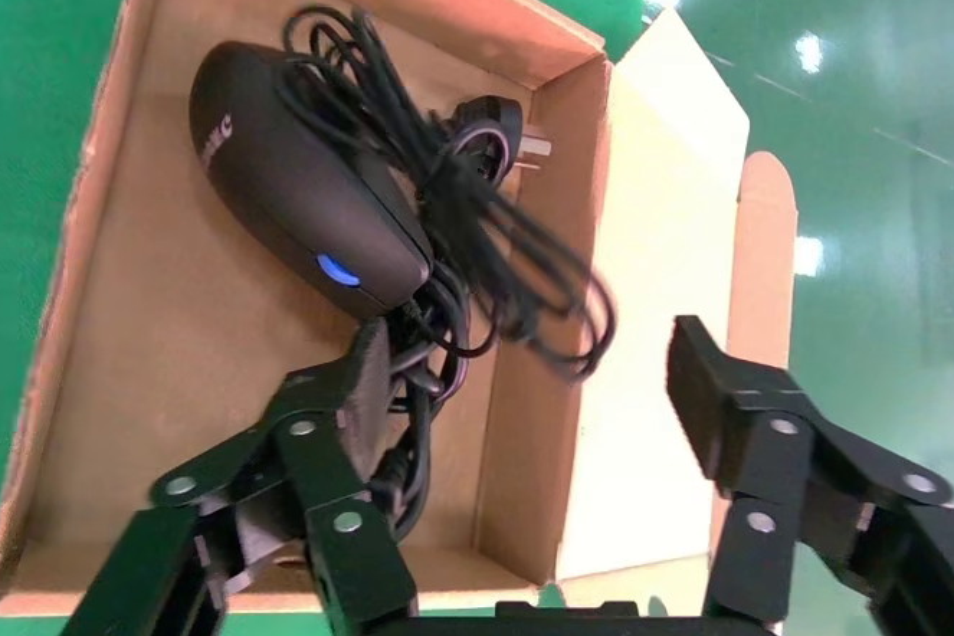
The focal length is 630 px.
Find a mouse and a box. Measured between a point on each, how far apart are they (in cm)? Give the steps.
Mouse: pixel (312, 194), depth ≈ 19.5 cm
Box: pixel (182, 324), depth ≈ 22.1 cm
Offset across the image ≈ 6.7 cm
Depth offset = 22.1 - 19.5 = 2.6 cm
Distance = √(offset across the image² + depth offset²) = √(6.7² + 2.6²) = 7.2 cm
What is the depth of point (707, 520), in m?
0.371
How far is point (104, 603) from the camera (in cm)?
7.8
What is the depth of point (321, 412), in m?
0.116
